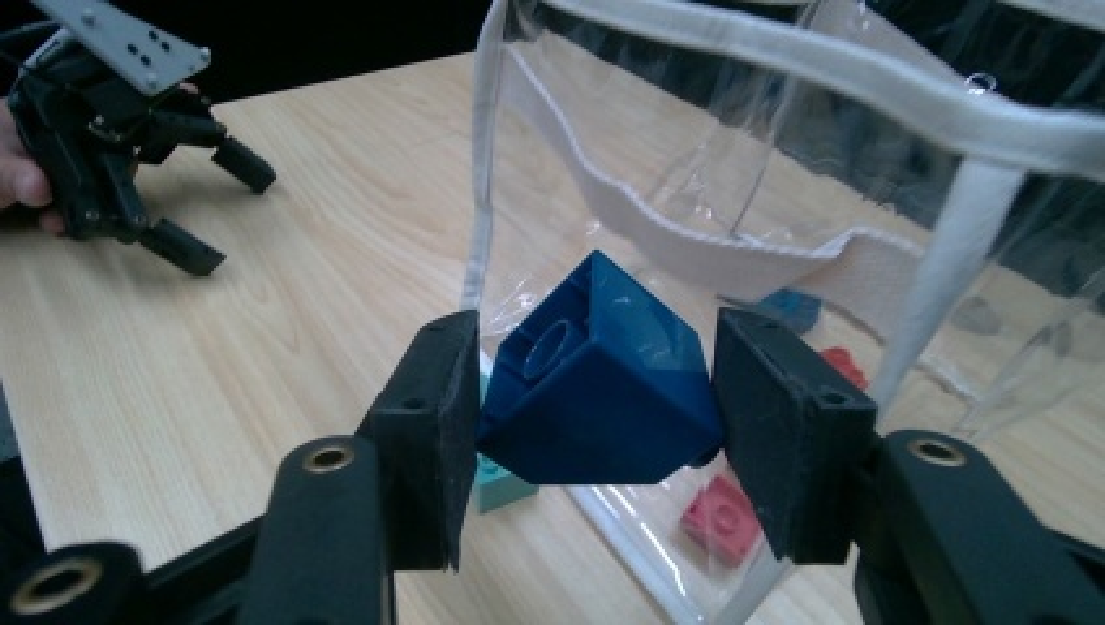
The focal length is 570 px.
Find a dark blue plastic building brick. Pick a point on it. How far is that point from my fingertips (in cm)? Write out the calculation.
Where the fingertips would meet: pixel (596, 345), depth ≈ 11.2 cm
Dark blue plastic building brick: pixel (600, 410), depth ≈ 9.2 cm
Forward = object depth - fingertip depth = 9.2 - 11.2 = -2.0 cm
Right of the fingertips ≈ -0.1 cm
Down from the fingertips ≈ 0.9 cm
Total distance = sqrt(forward^2 + right^2 + down^2) = sqrt((-2.0)^2 + (-0.1)^2 + 0.9^2) = 2.2 cm
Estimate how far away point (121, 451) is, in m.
0.267
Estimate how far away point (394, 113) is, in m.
0.529
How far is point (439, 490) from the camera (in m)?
0.072
